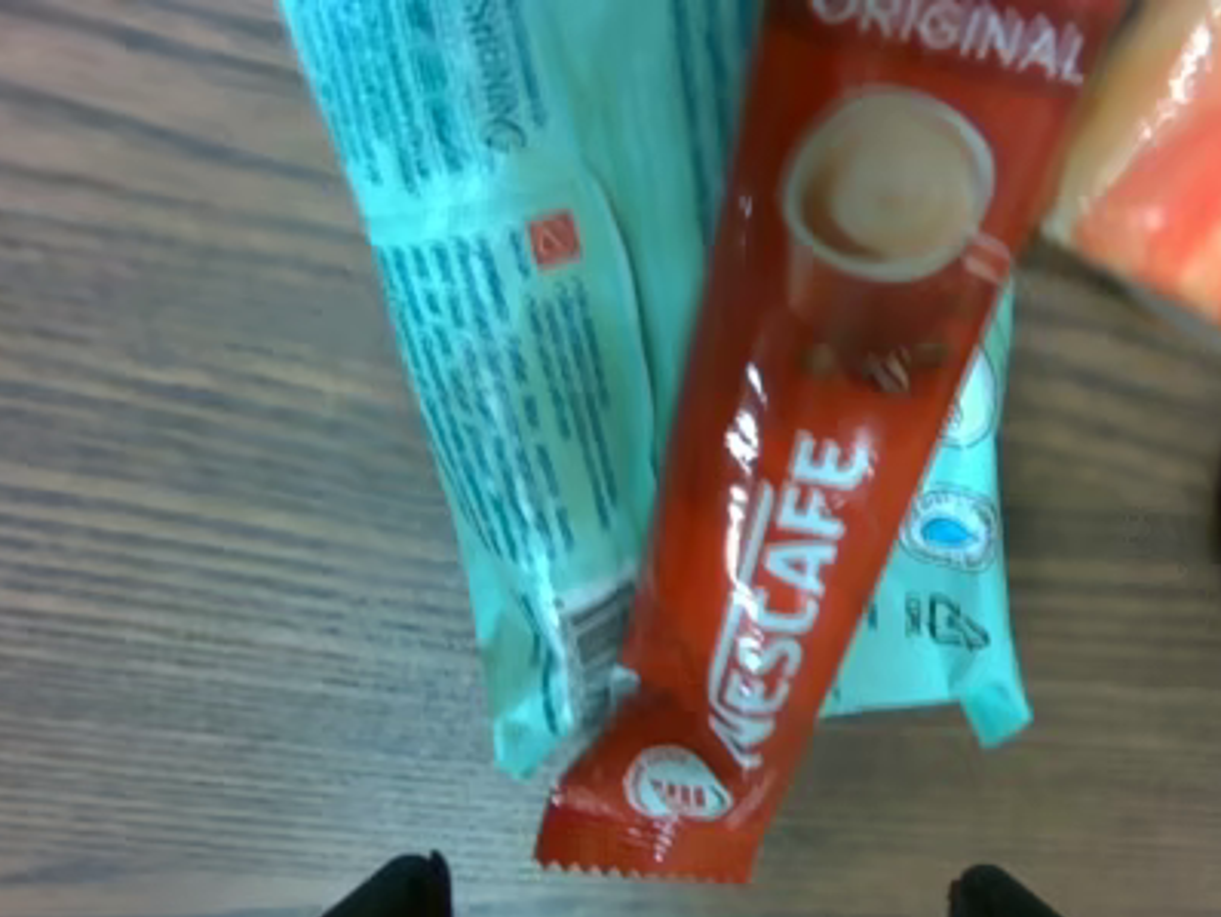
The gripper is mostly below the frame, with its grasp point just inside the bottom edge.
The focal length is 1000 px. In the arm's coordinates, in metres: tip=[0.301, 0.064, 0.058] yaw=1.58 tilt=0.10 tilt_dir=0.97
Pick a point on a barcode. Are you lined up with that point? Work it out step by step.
Barcode: at (596, 617)
Spot straight below the gripper: (682, 687)
Error right in the image ≈ -0.011 m
Error up in the image ≈ 0.005 m
Image right, in the arm's axes = (cos(yaw), sin(yaw)) = (cos(1.58), sin(1.58)) = (-0.009, 1.000)
Image up, in the arm's axes = (-sin(yaw), cos(yaw)) = (-1.000, -0.009)
Move = error right × image right + error up × image up = -0.011 × (-0.009, 1.000) + 0.005 × (-1.000, -0.009) = (-0.005, -0.011) m
New position = tip + move = (0.301, 0.064) + (-0.005, -0.011) = (0.296, 0.053) m
Length of the move = √((-0.005)² + (-0.011)²) = 0.012 m
Lined up (within 0.02 m)? 0.012 < 0.02, so yes
